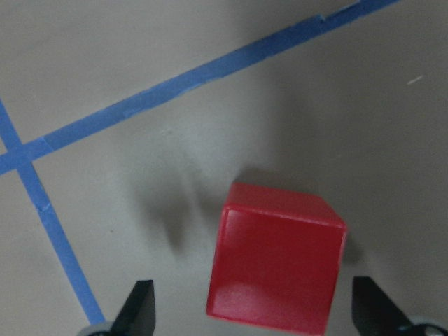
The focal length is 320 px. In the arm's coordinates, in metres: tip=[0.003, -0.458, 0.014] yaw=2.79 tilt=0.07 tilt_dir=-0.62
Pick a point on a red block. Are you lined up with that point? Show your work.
Red block: pixel (282, 237)
Where the gripper would land: (251, 285)
Error right in the image ≈ 0.013 m
Error up in the image ≈ 0.035 m
Image right, in the arm's axes = (cos(yaw), sin(yaw)) = (cos(2.79), sin(2.79)) = (-0.939, 0.344)
Image up, in the arm's axes = (-sin(yaw), cos(yaw)) = (-0.344, -0.939)
Move = error right × image right + error up × image up = 0.013 × (-0.939, 0.344) + 0.035 × (-0.344, -0.939) = (-0.024, -0.028) m
Target = tip + move = (0.003, -0.458) + (-0.024, -0.028) = (-0.021, -0.486) m
Distance to move = √((-0.024)² + (-0.028)²) = 0.037 m
Lined up (within 0.02 m)? 0.037 ≥ 0.02, so no
